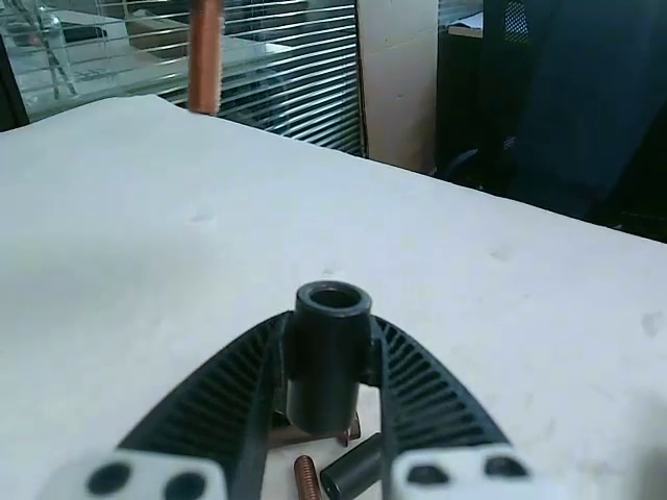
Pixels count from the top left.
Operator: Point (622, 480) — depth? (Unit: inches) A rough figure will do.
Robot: 9
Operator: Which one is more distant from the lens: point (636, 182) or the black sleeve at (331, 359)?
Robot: point (636, 182)
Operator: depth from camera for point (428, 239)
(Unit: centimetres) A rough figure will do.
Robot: 39
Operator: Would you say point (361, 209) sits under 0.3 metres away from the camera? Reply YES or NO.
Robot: NO
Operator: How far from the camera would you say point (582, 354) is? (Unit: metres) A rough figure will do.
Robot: 0.29
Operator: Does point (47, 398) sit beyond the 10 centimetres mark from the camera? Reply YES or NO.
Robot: YES
